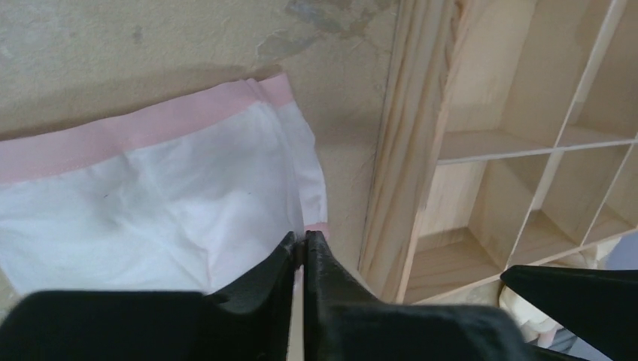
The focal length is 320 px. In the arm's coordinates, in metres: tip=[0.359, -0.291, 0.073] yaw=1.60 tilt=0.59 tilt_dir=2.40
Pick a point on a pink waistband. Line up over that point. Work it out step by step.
Pink waistband: pixel (47, 154)
Going straight down, the gripper lands at: (270, 190)
Offset right in the picture ≈ -0.099 m
Offset up in the picture ≈ 0.037 m
Picture right, in the arm's axes = (cos(yaw), sin(yaw)) = (cos(1.60), sin(1.60)) = (-0.029, 1.000)
Picture up, in the arm's axes = (-sin(yaw), cos(yaw)) = (-1.000, -0.029)
Move = offset right · picture right + offset up · picture up = -0.099 · (-0.029, 1.000) + 0.037 · (-1.000, -0.029) = (-0.034, -0.100) m
Target = tip + move = (0.359, -0.291) + (-0.034, -0.100) = (0.325, -0.391) m
Length of the move = √((-0.034)² + (-0.100)²) = 0.106 m
Lined up already (within 0.02 m)? 0.106 ≥ 0.02, so no
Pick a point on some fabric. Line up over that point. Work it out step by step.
Fabric: pixel (156, 195)
Going straight down, the gripper lands at: (270, 190)
Offset right in the picture ≈ -0.061 m
Offset up in the picture ≈ 0.009 m
Picture right, in the arm's axes = (cos(yaw), sin(yaw)) = (cos(1.60), sin(1.60)) = (-0.029, 1.000)
Picture up, in the arm's axes = (-sin(yaw), cos(yaw)) = (-1.000, -0.029)
Move = offset right · picture right + offset up · picture up = -0.061 · (-0.029, 1.000) + 0.009 · (-1.000, -0.029) = (-0.007, -0.061) m
Target = tip + move = (0.359, -0.291) + (-0.007, -0.061) = (0.352, -0.352) m
Length of the move = √((-0.007)² + (-0.061)²) = 0.061 m
Lined up already (within 0.02 m)? 0.061 ≥ 0.02, so no
